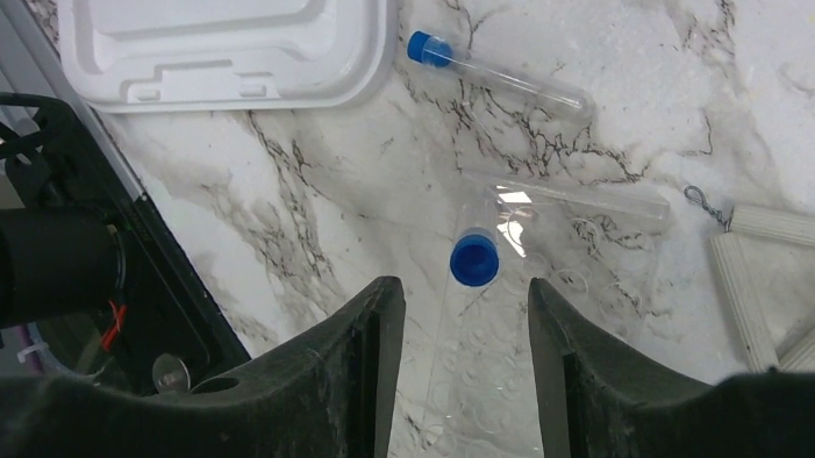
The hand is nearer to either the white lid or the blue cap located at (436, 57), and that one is the blue cap.
